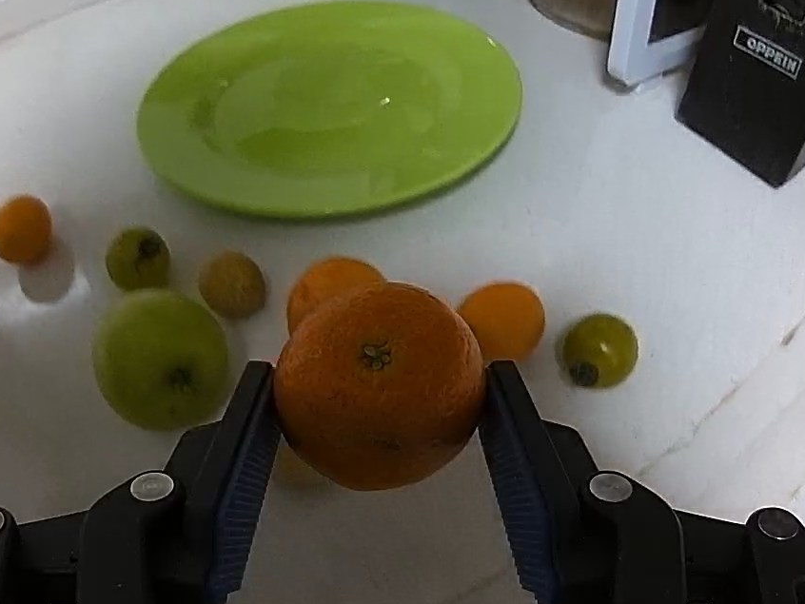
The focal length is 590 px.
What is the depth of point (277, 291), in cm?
24.4
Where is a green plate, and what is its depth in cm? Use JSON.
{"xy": [182, 116], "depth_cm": 32.1}
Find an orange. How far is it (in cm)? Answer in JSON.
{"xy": [379, 387], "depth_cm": 9.9}
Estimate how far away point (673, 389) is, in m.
0.199
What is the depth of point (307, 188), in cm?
26.8
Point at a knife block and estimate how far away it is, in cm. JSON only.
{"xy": [791, 40], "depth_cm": 23.7}
